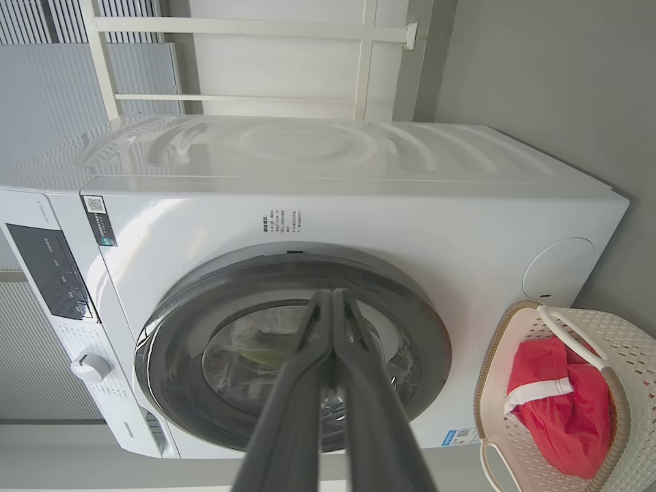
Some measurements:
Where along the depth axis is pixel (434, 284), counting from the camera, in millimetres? 460 millimetres
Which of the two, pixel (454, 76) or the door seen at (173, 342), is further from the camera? pixel (454, 76)
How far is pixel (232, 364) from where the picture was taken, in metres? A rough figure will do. 0.54 metres
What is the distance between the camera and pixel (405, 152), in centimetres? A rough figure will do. 53 centimetres
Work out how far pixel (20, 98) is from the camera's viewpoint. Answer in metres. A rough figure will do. 0.98 metres
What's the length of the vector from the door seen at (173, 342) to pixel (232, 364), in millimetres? 117 millimetres
